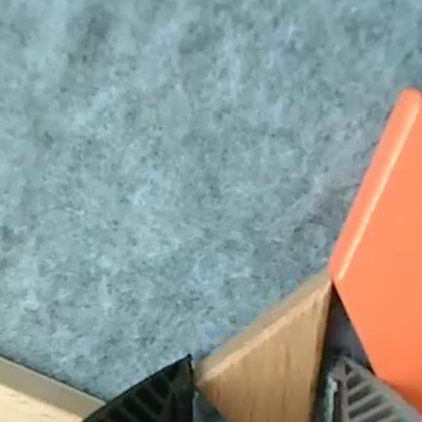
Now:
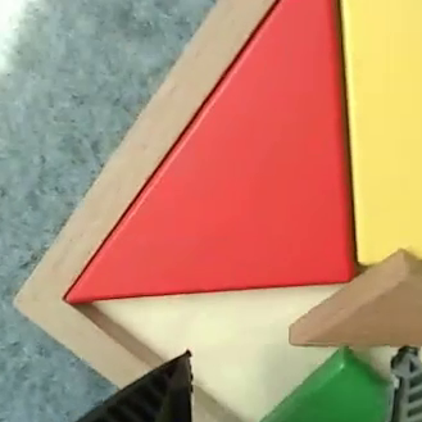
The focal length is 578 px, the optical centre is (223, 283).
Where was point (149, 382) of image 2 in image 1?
on the gripper
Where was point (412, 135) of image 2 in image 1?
out of view
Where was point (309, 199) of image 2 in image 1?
out of view
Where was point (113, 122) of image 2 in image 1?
out of view
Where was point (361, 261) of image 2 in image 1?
out of view
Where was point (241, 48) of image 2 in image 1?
out of view
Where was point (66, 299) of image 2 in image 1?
out of view
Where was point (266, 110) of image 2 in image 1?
out of view
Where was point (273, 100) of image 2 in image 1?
out of view
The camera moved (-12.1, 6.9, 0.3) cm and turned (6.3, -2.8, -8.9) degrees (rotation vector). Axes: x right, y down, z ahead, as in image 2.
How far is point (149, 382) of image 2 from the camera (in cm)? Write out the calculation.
Match in image 1: it moves with the camera, so can't triangulate
Depth ≈ 11.5 cm
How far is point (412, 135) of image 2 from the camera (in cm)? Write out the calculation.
Match in image 1: out of view, so can't triangulate
Depth ≈ 11.9 cm
